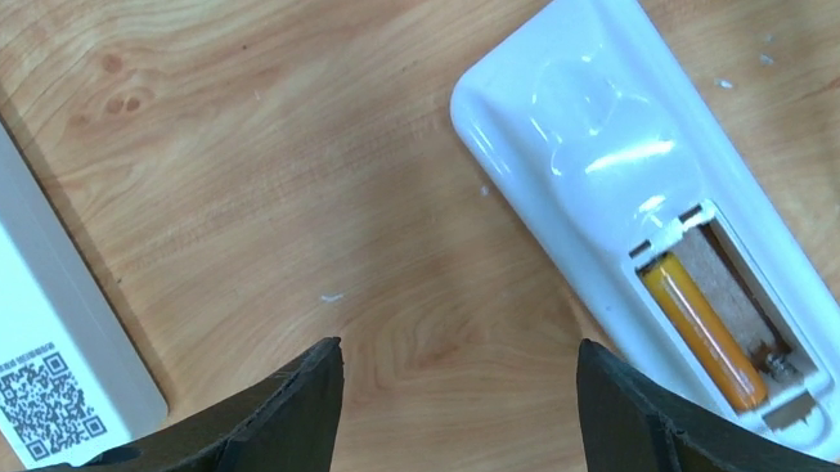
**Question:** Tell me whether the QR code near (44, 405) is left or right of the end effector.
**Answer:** To reach the QR code near (44, 405), the hand has to go left.

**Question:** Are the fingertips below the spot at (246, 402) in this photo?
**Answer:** No.

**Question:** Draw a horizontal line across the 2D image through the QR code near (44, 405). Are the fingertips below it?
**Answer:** No.

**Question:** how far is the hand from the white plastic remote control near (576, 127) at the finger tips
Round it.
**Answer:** The straight-line distance between the gripper tips and the white plastic remote control near (576, 127) is 0.06m.

